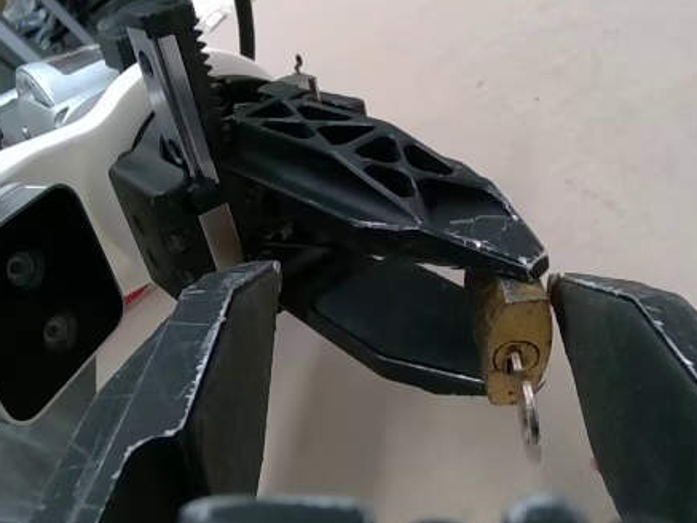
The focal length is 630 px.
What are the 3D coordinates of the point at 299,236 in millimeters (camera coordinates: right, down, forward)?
(-12, -6, 151)

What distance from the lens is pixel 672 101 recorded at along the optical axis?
218 millimetres

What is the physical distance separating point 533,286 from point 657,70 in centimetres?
17.5

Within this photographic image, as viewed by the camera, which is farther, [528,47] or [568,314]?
[528,47]

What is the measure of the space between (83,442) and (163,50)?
0.251 feet

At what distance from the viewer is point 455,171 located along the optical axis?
110 millimetres

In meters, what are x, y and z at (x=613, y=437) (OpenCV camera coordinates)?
(0.036, 0.024, 0.084)

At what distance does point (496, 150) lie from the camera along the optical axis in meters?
0.245

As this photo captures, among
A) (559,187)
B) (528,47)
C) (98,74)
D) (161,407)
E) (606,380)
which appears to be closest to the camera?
(161,407)

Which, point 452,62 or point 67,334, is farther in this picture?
point 452,62

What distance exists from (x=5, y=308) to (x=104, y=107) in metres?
0.054

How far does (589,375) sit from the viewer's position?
0.315ft

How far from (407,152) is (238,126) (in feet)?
0.126

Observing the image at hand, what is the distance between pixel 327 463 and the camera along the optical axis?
20.0 cm

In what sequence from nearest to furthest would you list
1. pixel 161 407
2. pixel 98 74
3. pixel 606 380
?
pixel 161 407 → pixel 606 380 → pixel 98 74

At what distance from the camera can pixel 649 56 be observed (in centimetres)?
23.8

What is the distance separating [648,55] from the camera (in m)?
0.239

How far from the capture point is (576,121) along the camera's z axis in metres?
0.234

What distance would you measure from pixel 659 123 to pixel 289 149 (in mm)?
151

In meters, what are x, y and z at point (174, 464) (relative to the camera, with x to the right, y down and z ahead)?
(-0.018, 0.021, 0.066)

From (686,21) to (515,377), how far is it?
20.5 cm

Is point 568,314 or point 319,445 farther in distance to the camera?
point 319,445

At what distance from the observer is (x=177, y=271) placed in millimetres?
142
